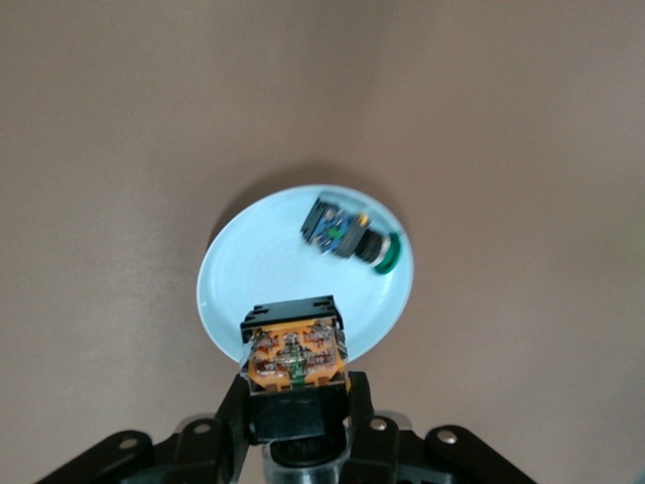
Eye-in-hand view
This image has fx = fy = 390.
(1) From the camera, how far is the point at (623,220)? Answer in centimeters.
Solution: roughly 40.8 cm
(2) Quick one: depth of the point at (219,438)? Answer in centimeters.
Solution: roughly 11.3 cm
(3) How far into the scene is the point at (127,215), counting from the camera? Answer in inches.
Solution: roughly 11.3 in
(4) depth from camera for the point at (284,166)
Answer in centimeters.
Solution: roughly 30.0 cm
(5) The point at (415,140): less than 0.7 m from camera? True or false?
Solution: true
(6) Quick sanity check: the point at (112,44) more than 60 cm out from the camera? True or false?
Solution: false
